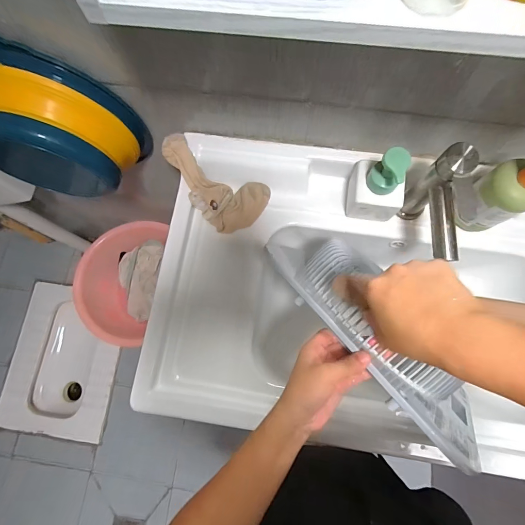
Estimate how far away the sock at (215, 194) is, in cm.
55.0
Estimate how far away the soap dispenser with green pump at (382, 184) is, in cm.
49.5
